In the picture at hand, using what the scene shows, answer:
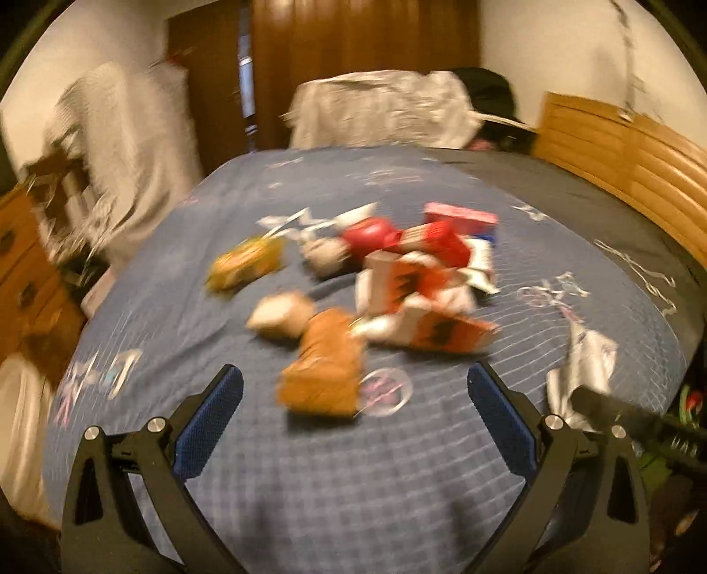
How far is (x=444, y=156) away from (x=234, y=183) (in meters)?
0.87

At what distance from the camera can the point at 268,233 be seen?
42.8 centimetres

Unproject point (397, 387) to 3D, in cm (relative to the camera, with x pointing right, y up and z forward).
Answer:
(3.2, -7.4, 20.1)

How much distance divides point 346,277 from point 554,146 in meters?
1.75

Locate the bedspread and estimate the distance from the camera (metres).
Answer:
(353, 485), 0.140 metres

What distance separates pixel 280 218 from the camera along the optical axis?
0.48 meters

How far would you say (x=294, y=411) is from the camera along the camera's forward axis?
0.18 m

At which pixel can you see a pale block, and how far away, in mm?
(283,316), 224 mm

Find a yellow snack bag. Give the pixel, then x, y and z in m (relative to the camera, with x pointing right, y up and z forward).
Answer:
[245,264], at (-0.133, 0.034, 0.309)

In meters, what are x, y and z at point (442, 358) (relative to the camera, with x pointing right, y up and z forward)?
(0.075, -0.057, 0.221)

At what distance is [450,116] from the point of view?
135.4 centimetres

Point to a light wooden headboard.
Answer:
(619, 168)

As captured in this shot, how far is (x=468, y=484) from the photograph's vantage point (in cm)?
13.5

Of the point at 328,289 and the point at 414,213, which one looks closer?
the point at 328,289

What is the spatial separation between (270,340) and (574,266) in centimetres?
49.3

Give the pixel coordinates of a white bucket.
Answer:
(19,424)

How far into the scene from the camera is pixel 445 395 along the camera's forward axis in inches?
7.61

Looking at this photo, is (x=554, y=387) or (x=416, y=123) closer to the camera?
(x=554, y=387)

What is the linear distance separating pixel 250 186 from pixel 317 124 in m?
0.91

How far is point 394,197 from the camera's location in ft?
1.91

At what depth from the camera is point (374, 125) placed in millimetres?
1365
